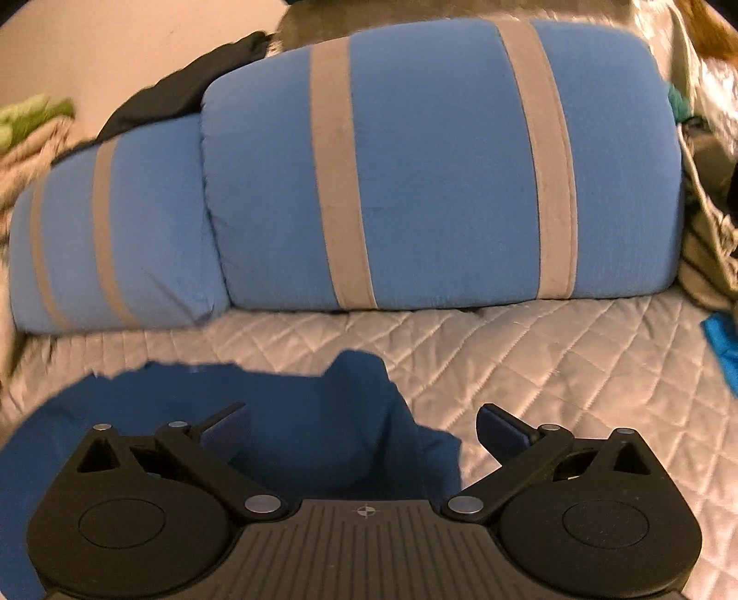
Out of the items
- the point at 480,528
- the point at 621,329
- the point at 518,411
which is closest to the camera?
the point at 480,528

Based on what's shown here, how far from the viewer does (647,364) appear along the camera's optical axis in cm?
23.1

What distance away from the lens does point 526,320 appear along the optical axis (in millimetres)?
297

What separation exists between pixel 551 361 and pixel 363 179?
236 millimetres

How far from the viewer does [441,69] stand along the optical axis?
0.261m

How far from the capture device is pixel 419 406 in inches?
10.95

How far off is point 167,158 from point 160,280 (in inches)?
6.53

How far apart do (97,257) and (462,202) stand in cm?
49.9

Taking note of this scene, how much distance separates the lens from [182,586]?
3.3 centimetres

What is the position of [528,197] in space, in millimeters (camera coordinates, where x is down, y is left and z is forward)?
(-116, -151, 282)

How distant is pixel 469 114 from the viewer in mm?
268

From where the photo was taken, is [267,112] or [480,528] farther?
[267,112]

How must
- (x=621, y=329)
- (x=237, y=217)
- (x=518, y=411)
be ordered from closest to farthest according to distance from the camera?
(x=518, y=411) → (x=621, y=329) → (x=237, y=217)

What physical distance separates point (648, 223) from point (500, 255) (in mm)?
176

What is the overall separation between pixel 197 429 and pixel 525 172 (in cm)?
31.8

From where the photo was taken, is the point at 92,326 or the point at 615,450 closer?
the point at 615,450

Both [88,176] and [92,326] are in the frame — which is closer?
[88,176]

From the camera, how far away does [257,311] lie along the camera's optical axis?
1.407ft

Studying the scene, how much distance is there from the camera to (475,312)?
1.133 ft

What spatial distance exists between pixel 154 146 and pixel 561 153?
490mm

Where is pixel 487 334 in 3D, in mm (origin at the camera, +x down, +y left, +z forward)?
(11, -110, 299)

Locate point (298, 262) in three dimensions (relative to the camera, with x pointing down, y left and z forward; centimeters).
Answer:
(-6.4, 7.1, 36.4)

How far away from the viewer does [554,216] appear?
282 millimetres
